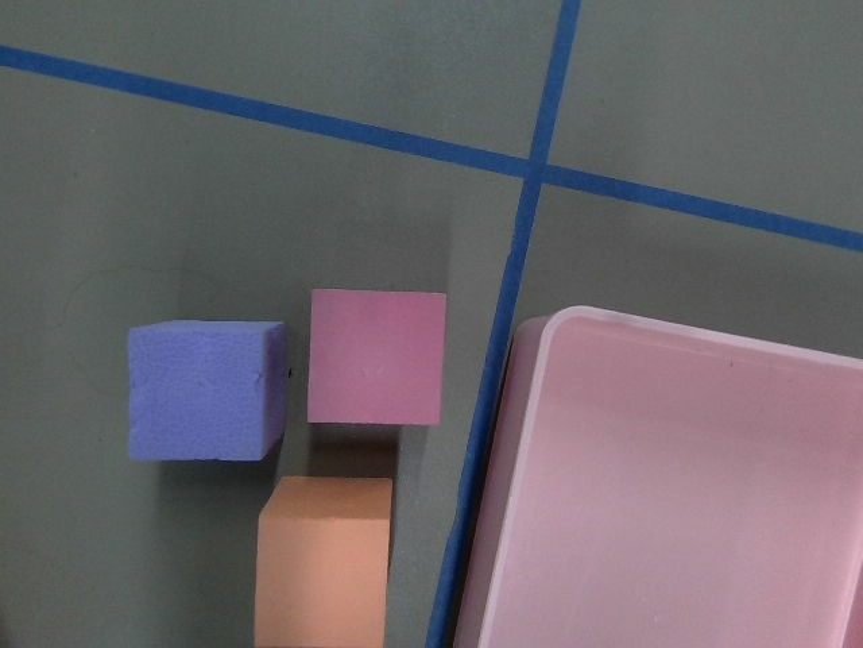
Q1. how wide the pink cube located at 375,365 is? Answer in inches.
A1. 2.3

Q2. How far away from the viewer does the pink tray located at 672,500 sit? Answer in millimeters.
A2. 345

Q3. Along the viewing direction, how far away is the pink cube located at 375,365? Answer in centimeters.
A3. 27.8

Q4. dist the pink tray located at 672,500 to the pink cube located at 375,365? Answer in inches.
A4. 7.4

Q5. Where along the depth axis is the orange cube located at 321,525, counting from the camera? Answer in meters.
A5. 0.281

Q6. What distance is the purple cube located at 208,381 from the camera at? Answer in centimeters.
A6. 27.5

